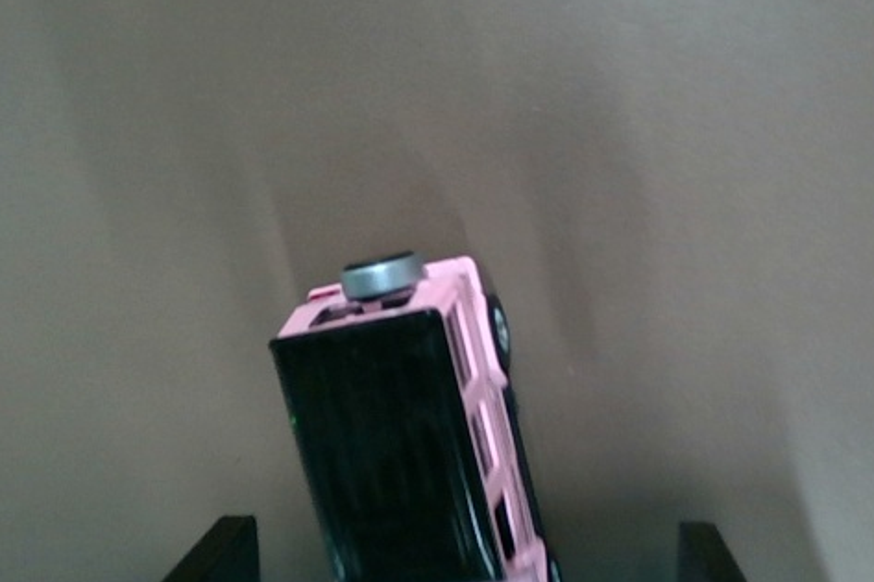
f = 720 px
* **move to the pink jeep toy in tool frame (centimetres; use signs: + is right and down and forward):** (-2, -4, -1)
